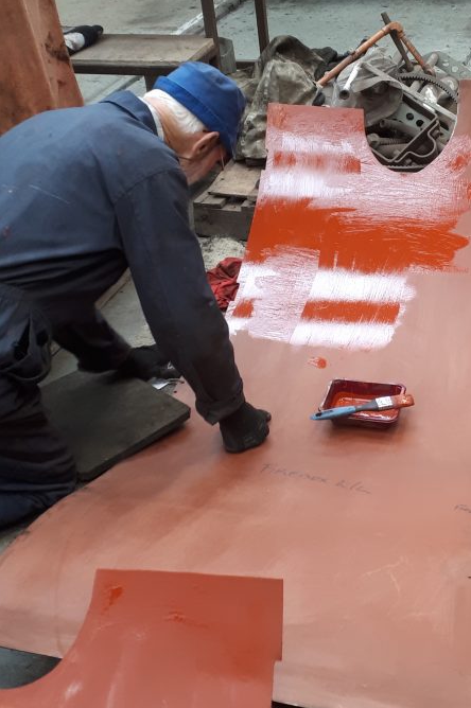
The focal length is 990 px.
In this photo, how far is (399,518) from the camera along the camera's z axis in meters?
2.32

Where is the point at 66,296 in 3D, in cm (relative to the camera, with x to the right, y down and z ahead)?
(-42, -14, 245)

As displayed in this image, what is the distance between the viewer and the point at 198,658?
1.69 metres

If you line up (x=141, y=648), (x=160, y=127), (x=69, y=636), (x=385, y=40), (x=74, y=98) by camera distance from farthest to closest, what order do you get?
(x=385, y=40)
(x=74, y=98)
(x=160, y=127)
(x=69, y=636)
(x=141, y=648)

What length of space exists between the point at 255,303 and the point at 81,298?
2.64 feet

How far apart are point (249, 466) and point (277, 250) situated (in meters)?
0.95

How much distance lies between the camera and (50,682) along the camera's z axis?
6.03 feet

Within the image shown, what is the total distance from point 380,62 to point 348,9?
2.31 m

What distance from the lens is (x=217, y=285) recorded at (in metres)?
3.57

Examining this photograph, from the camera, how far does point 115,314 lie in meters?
3.68

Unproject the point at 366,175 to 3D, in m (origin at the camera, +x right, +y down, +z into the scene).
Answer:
(0.45, -0.61, 3.35)

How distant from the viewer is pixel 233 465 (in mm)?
2592

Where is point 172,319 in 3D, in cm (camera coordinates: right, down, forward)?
(-15, -8, 229)

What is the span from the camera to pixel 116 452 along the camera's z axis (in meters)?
2.72

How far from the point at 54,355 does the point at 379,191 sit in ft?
4.11

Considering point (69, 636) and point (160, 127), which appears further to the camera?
point (160, 127)

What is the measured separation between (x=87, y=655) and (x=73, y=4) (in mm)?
6247

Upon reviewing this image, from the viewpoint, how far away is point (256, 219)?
3.37 metres

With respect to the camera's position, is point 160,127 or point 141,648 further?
point 160,127

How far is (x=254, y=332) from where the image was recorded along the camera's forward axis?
308 centimetres

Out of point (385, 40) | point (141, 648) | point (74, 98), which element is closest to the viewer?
point (141, 648)

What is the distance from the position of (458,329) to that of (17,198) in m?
1.32

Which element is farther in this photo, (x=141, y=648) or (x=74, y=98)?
(x=74, y=98)
